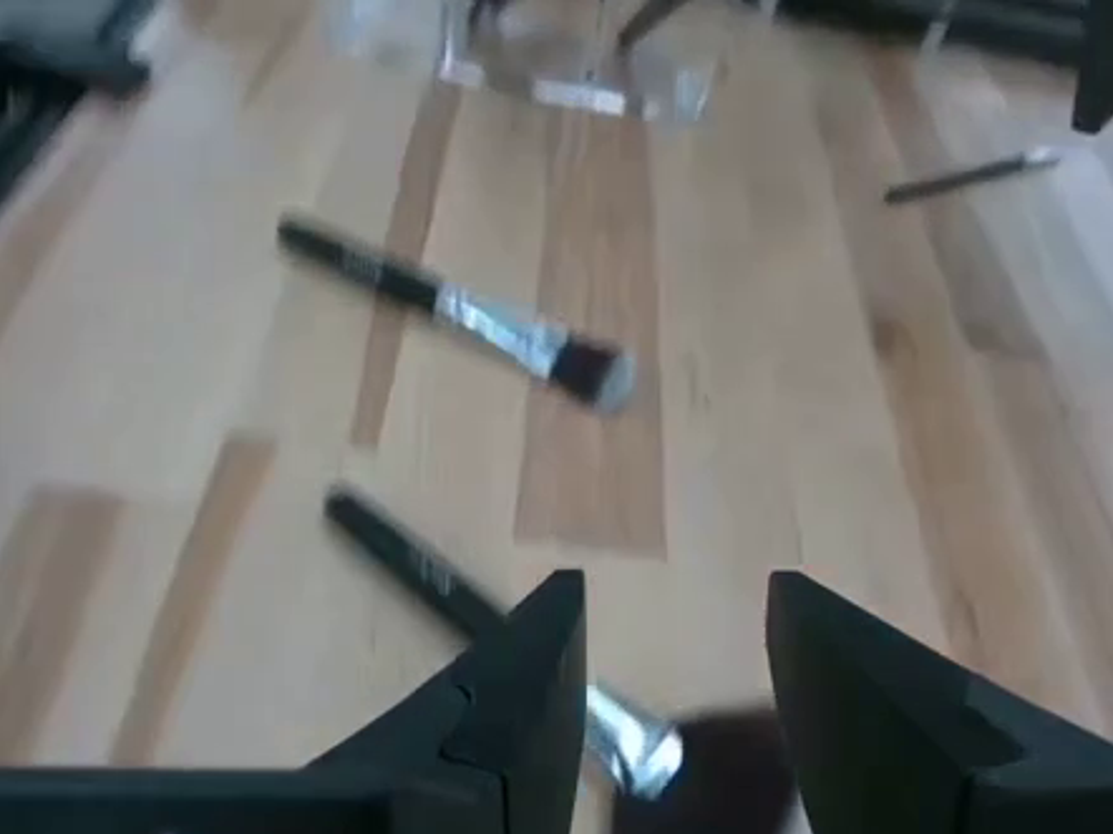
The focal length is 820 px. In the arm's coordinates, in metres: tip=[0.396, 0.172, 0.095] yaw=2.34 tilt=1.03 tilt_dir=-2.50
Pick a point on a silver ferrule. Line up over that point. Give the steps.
Silver ferrule: pixel (633, 742)
Going straight down, the gripper lands at: (553, 812)
Offset right in the picture ~ 0.017 m
Offset up in the picture ~ 0.014 m
Picture right, in the arm's axes = (cos(yaw), sin(yaw)) = (cos(2.34), sin(2.34)) = (-0.696, 0.718)
Picture up, in the arm's axes = (-sin(yaw), cos(yaw)) = (-0.718, -0.696)
Move = offset right * picture right + offset up * picture up = 0.017 * (-0.696, 0.718) + 0.014 * (-0.718, -0.696) = (-0.022, 0.002) m
Target = tip + move = (0.396, 0.172) + (-0.022, 0.002) = (0.374, 0.174) m
Distance to move = sqrt((-0.022)**2 + 0.002**2) = 0.022 m
Already lined up (within 0.02 m)? 0.022 >= 0.02, so no
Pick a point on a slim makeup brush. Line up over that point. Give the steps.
Slim makeup brush: pixel (577, 364)
Going straight down, the gripper lands at: (553, 812)
Offset right in the picture ~ 0.001 m
Offset up in the picture ~ 0.138 m
Picture right, in the arm's axes = (cos(yaw), sin(yaw)) = (cos(2.34), sin(2.34)) = (-0.696, 0.718)
Picture up, in the arm's axes = (-sin(yaw), cos(yaw)) = (-0.718, -0.696)
Move = offset right * picture right + offset up * picture up = 0.001 * (-0.696, 0.718) + 0.138 * (-0.718, -0.696) = (-0.100, -0.095) m
Target = tip + move = (0.396, 0.172) + (-0.100, -0.095) = (0.296, 0.077) m
Distance to move = sqrt((-0.100)**2 + (-0.095)**2) = 0.138 m
Already lined up (within 0.02 m)? 0.138 >= 0.02, so no
